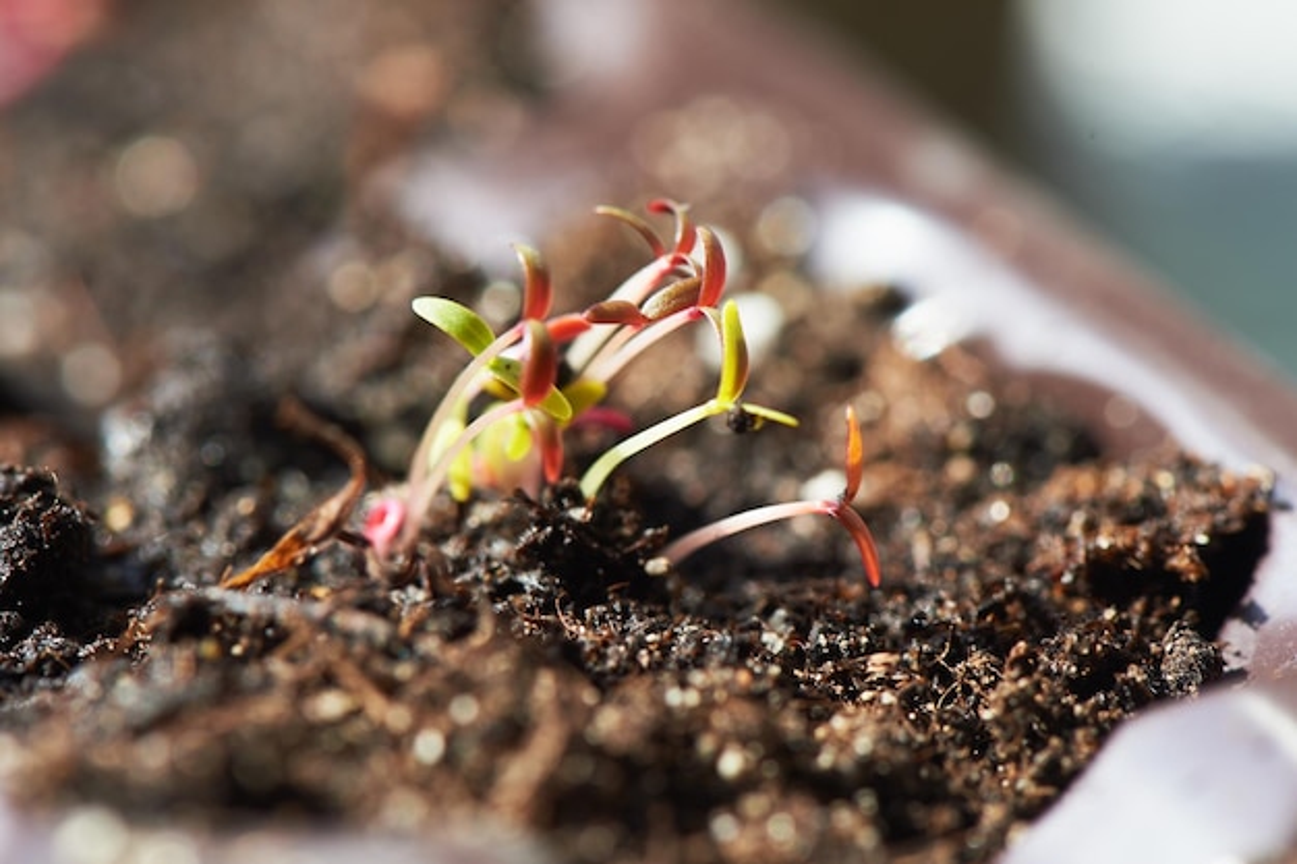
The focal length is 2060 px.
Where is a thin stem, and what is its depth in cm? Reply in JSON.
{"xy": [738, 527], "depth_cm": 19.3}
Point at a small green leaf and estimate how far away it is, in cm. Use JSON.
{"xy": [732, 357], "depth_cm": 18.5}
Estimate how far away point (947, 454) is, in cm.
23.2
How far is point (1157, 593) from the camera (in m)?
0.200
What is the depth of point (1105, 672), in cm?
18.9
